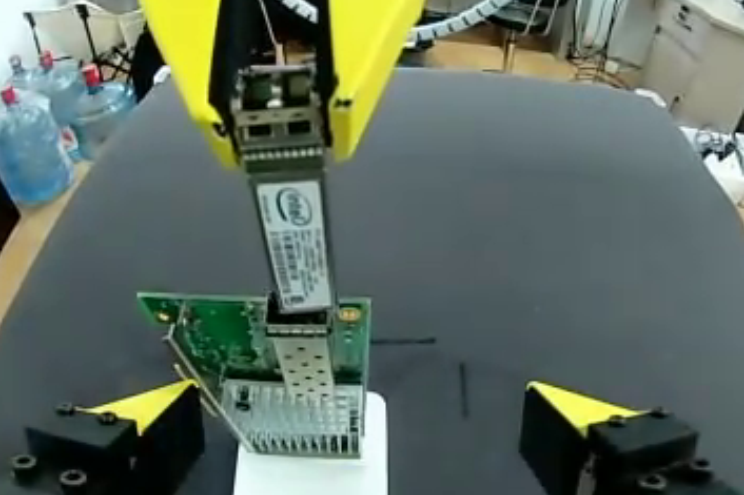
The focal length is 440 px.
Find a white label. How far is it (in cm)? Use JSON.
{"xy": [289, 205], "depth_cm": 9.0}
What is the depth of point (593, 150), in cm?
41.6
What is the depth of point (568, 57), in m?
2.304
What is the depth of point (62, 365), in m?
0.245
